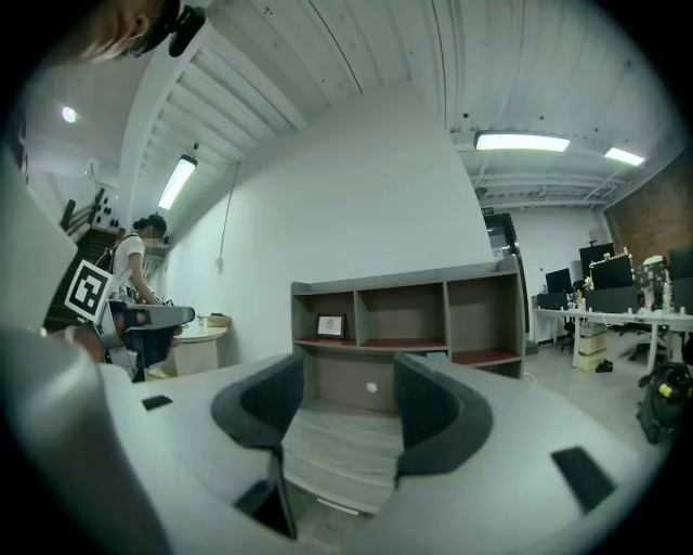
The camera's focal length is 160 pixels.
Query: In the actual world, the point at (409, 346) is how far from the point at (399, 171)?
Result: 790 mm.
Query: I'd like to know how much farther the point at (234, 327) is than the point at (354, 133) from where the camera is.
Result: 234 mm.
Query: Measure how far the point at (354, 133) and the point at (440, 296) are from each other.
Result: 1084 mm.
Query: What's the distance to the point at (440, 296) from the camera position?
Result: 560 mm.
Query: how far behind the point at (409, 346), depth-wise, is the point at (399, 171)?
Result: 218 mm.
